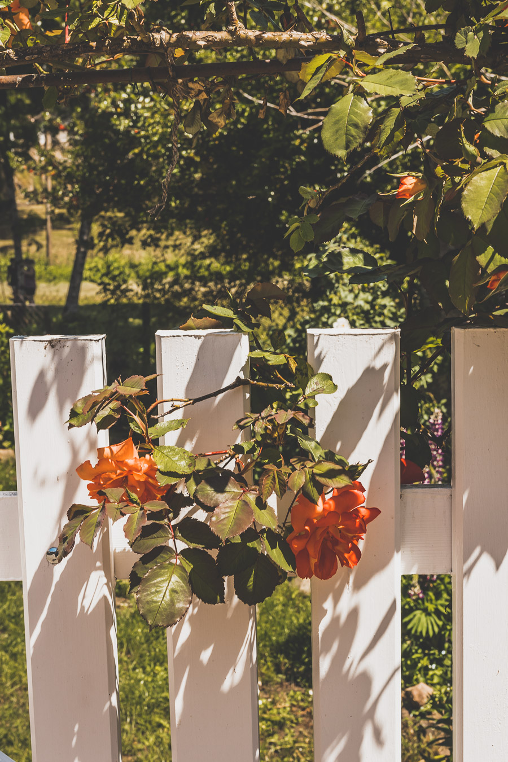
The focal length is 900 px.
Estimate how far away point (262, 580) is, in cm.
86.6
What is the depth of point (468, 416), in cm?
94.1
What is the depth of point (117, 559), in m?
0.982
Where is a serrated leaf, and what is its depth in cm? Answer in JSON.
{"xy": [464, 280], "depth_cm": 82.9}
